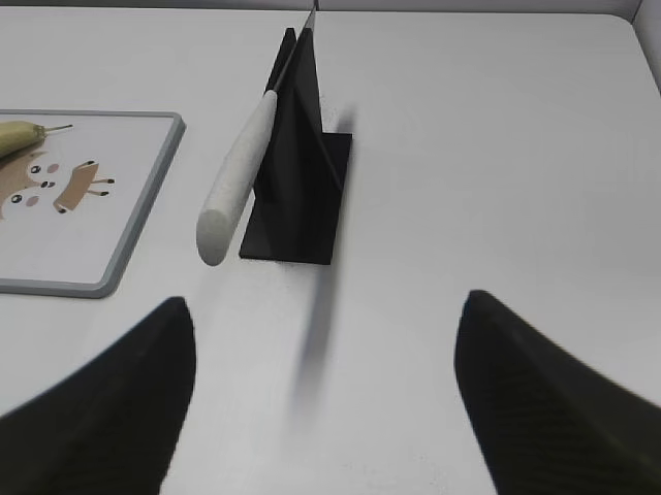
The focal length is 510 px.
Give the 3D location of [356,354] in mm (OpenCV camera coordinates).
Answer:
(18, 92, 368)

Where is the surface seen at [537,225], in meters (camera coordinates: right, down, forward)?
(0.173, -0.002, 0.429)

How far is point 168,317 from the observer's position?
104mm

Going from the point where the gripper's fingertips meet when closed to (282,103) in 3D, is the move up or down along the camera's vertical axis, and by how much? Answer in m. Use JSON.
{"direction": "up", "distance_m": 0.113}

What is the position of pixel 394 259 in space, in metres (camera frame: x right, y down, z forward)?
(0.051, 0.026, 0.417)

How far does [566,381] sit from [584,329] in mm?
327

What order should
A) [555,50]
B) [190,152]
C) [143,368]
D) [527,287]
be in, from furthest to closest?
[555,50], [190,152], [527,287], [143,368]

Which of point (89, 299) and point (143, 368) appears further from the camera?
point (89, 299)

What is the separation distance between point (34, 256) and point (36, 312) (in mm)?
55

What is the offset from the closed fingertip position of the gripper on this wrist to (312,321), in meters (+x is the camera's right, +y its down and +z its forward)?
(-0.014, 0.046, 0.266)

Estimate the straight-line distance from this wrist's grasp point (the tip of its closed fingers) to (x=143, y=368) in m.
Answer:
0.045

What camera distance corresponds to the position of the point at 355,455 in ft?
1.072

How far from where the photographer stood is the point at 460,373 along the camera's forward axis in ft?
0.390

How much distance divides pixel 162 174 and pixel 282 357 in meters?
0.230

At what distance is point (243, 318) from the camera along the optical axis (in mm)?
392

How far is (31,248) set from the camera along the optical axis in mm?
440

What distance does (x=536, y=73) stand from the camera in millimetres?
552

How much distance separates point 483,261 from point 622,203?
137mm

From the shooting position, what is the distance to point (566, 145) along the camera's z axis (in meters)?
0.483

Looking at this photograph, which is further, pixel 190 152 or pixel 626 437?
pixel 190 152

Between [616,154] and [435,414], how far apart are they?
0.303 metres

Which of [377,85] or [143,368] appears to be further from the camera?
[377,85]

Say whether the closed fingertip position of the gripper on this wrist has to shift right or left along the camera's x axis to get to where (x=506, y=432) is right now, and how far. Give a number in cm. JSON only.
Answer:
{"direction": "right", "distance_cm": 3.3}

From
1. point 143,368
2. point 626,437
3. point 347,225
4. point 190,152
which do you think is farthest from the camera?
point 190,152

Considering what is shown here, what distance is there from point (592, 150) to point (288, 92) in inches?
11.71

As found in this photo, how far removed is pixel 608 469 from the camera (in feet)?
0.200

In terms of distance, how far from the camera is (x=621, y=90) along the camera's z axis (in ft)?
1.726
